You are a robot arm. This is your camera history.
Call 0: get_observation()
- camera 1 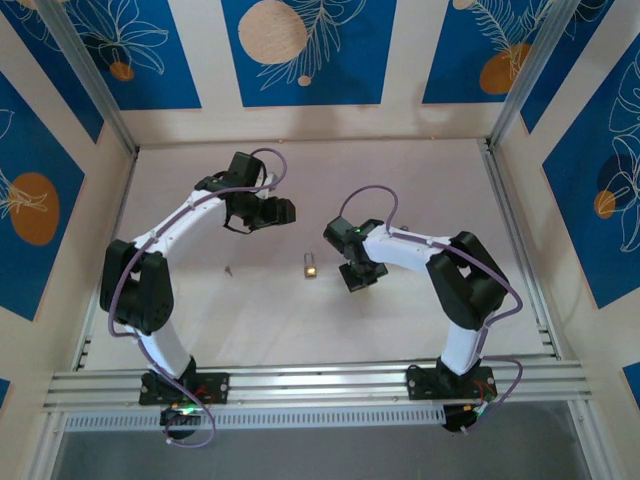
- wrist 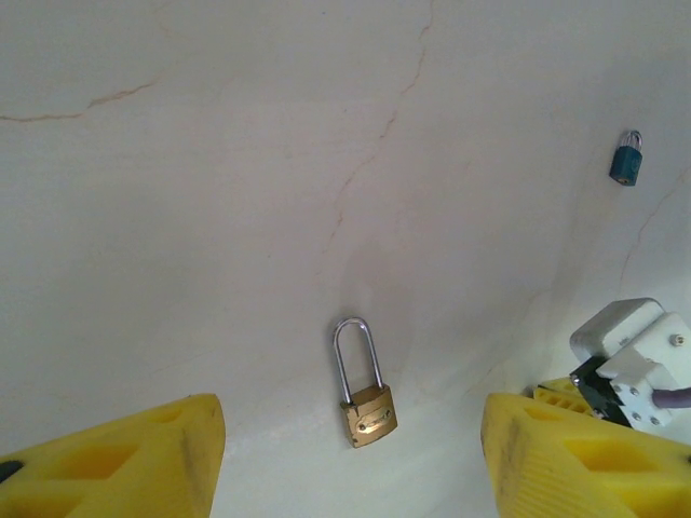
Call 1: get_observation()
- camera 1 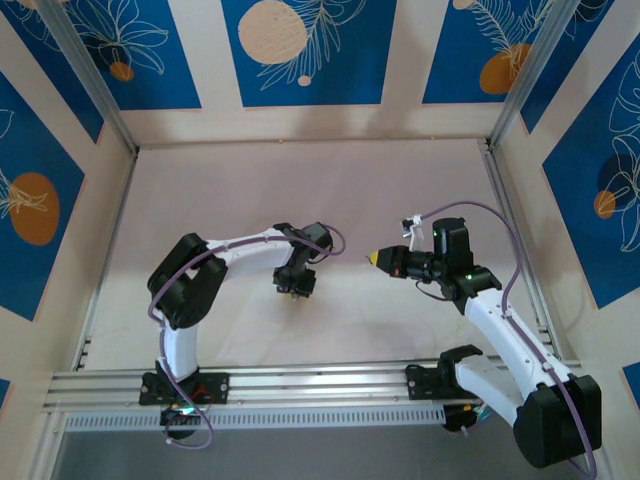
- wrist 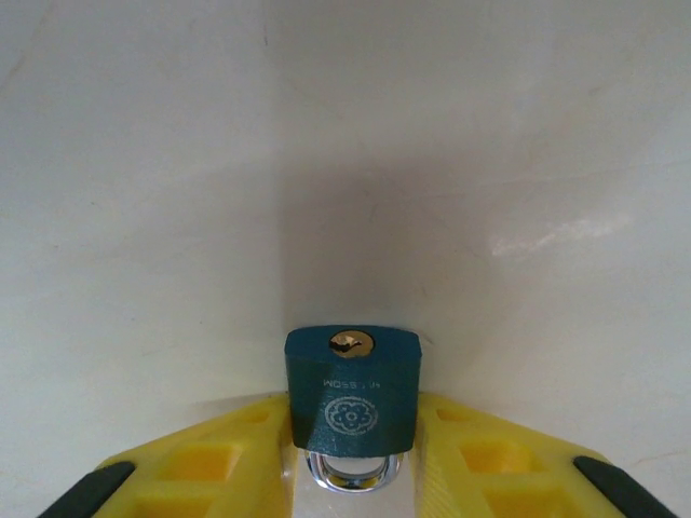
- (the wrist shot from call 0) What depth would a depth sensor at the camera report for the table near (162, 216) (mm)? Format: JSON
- {"value_mm": 187}
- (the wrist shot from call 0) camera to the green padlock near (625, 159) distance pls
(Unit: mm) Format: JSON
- {"value_mm": 327}
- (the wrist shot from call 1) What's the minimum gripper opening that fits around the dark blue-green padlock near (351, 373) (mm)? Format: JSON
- {"value_mm": 23}
